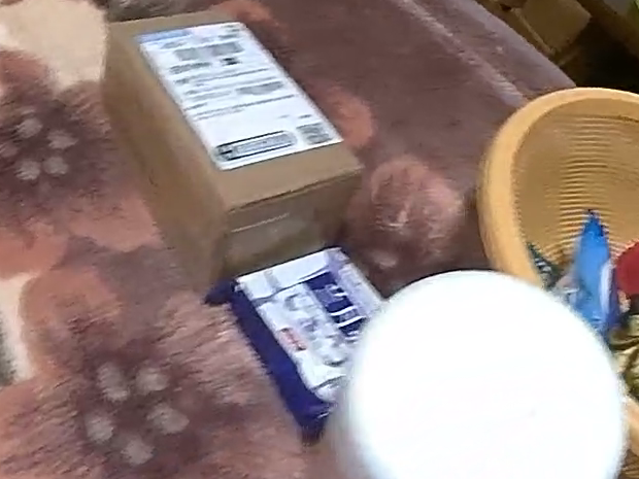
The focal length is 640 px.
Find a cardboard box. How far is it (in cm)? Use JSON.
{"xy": [249, 182], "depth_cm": 31.0}
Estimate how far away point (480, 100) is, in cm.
47.8
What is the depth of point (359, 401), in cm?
19.6
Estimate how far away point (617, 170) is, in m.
0.415
